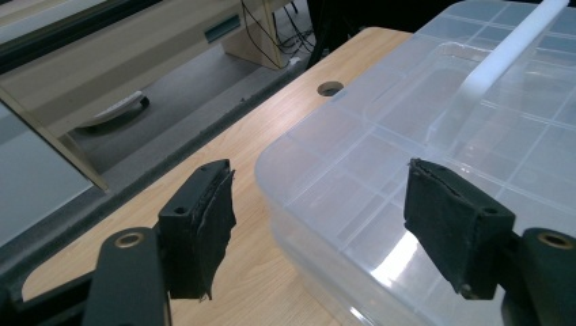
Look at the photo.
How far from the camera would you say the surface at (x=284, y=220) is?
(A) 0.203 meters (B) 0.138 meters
A
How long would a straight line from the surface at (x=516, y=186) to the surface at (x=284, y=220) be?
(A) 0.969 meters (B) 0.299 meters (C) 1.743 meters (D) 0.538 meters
B
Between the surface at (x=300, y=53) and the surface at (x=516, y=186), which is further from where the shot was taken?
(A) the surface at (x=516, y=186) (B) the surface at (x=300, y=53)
B
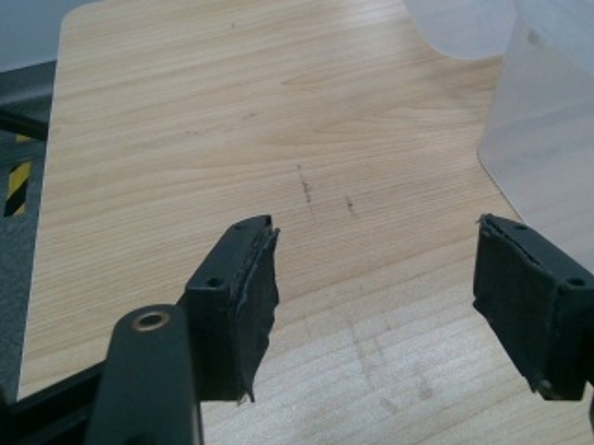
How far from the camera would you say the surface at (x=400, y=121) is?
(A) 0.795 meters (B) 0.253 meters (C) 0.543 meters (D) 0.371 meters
B
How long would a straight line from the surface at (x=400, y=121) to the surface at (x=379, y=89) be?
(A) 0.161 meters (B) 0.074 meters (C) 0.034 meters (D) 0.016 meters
C
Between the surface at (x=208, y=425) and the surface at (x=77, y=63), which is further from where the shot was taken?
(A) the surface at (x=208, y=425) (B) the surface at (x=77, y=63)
B
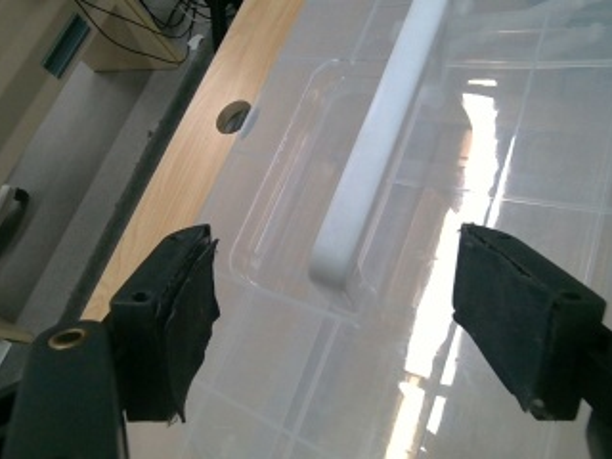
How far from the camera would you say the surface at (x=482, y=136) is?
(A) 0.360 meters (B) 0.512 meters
A
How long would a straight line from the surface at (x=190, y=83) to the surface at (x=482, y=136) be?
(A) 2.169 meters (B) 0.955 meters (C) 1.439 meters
C
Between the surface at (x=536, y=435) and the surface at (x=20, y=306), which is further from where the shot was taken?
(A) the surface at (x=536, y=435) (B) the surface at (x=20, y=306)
B
